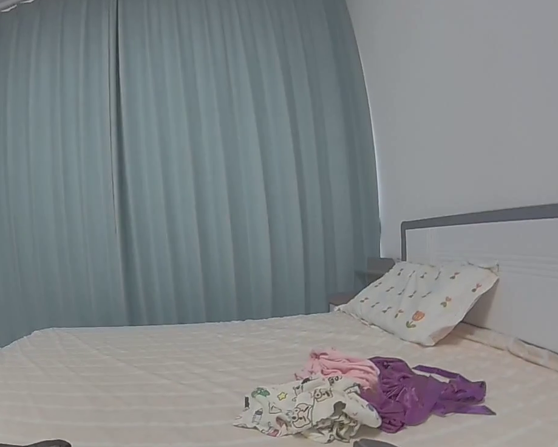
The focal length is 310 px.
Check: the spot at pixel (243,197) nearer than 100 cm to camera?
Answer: no
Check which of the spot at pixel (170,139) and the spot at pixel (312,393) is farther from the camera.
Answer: the spot at pixel (170,139)
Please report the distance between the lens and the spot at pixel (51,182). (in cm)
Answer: 171 cm
